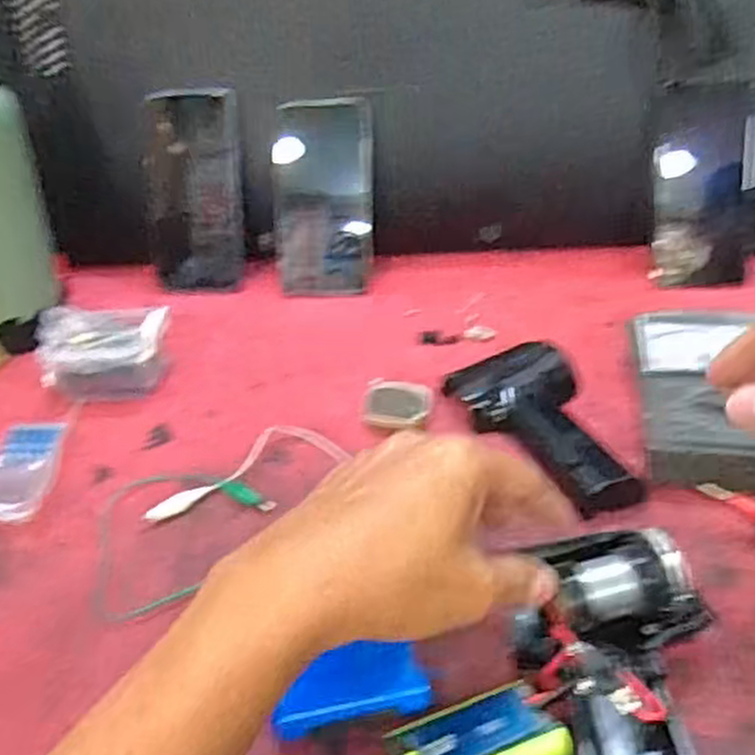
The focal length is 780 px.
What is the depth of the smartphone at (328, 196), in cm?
67.1
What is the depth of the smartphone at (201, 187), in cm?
69.4
